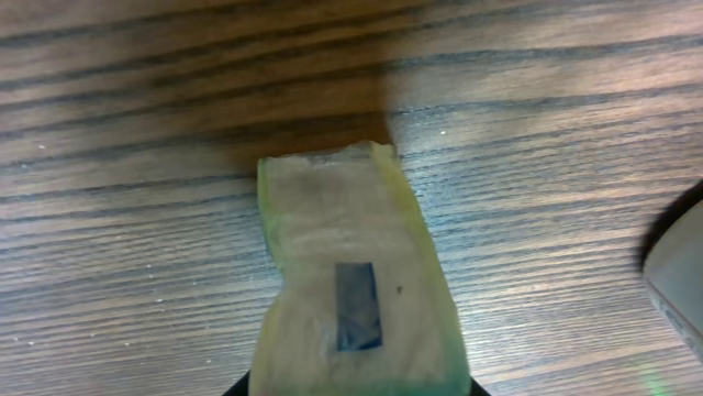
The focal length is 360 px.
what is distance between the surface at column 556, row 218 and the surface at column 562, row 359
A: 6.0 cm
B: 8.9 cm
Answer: B
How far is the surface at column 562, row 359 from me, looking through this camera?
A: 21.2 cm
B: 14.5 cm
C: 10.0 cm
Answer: B
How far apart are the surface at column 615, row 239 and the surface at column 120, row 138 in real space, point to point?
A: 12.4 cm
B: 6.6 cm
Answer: A
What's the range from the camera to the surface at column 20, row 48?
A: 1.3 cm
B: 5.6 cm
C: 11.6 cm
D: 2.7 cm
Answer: B
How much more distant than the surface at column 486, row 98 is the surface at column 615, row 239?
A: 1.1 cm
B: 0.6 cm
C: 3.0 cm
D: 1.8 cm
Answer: C
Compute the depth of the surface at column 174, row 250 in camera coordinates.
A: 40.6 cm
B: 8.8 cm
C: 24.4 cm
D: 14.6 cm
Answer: B
